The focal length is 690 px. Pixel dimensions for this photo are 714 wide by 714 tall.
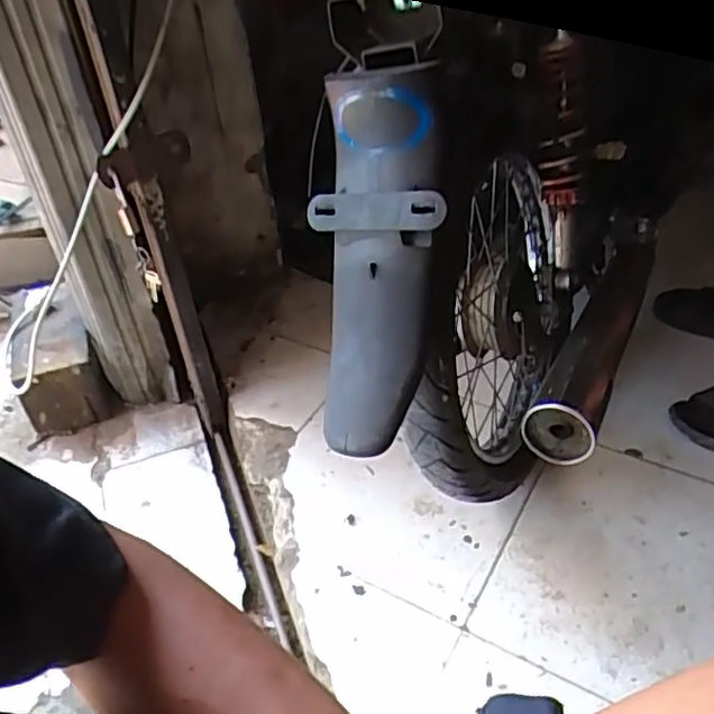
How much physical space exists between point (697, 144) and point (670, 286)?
28.5cm

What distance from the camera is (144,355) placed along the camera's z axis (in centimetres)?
124.4

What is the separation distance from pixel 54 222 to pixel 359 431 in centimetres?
70.8

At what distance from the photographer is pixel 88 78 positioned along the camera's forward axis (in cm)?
91.9

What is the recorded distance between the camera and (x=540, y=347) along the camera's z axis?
3.100ft

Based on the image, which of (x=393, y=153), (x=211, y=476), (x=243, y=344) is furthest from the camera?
(x=243, y=344)

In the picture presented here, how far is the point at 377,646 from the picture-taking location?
2.977ft

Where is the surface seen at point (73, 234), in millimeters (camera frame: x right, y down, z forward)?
(-426, -185, 1037)

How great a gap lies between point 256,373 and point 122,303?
271 millimetres

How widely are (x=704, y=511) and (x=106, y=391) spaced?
3.379 ft

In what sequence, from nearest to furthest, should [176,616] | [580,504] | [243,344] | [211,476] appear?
[176,616] → [580,504] → [211,476] → [243,344]

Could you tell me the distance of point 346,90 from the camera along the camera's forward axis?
0.64 meters

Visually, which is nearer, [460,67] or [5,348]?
[460,67]

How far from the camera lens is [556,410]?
803 mm

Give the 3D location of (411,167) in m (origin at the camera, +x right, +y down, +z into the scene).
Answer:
(0.050, -0.174, 0.635)

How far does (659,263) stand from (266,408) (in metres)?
0.80

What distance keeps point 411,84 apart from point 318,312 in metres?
0.79

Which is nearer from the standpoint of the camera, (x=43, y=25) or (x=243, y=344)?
(x=43, y=25)

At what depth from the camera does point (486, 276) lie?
922 mm

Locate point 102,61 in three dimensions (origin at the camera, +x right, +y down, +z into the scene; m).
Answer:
(-0.327, -0.381, 0.887)

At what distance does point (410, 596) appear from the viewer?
94.3 cm

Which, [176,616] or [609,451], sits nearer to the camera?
[176,616]

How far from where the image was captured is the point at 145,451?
124.1 cm
